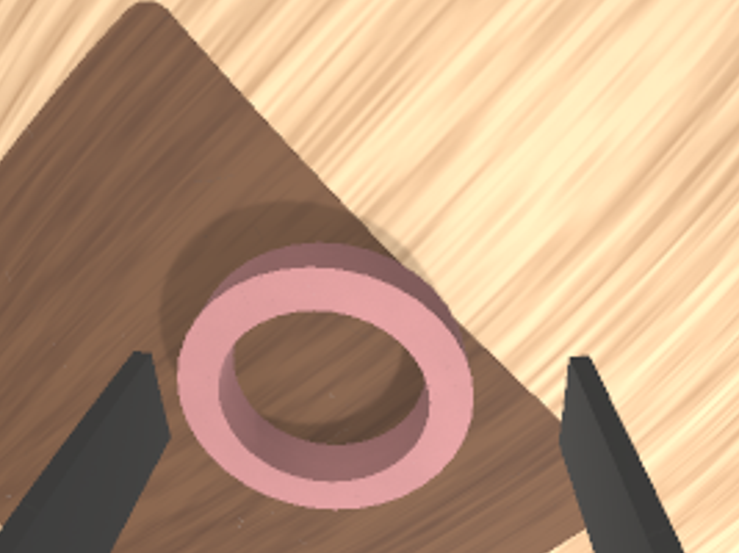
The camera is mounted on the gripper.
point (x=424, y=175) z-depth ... 211 mm.
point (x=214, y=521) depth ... 280 mm.
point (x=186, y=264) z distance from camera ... 227 mm.
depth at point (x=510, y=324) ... 233 mm.
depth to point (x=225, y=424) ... 226 mm.
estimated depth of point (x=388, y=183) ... 213 mm.
